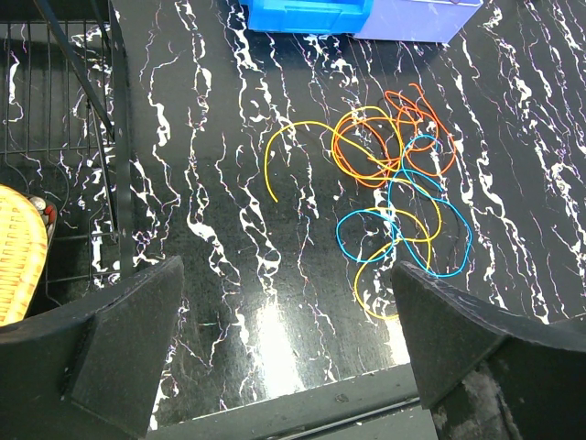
Prompt: Estimate the camera's range to the spot at pixel (486, 96).
Response: It's 54 centimetres away.

Prompt: Quick one: depth of the spot at pixel (372, 221)?
Response: That's 43 centimetres.

Prompt: What's the camera depth reading for the spot at pixel (16, 99)?
Response: Roughly 36 centimetres.

Prompt: How distant is the spot at pixel (106, 315) from the spot at pixel (372, 221)?
Response: Best guess: 37 centimetres.

Prompt: Of the spot at pixel (106, 315) and the spot at pixel (459, 115), which one is farther from the camera?
Response: The spot at pixel (459, 115) sits farther back.

Prompt: Estimate the camera's range to the spot at pixel (157, 161).
Response: The depth is 38 centimetres.

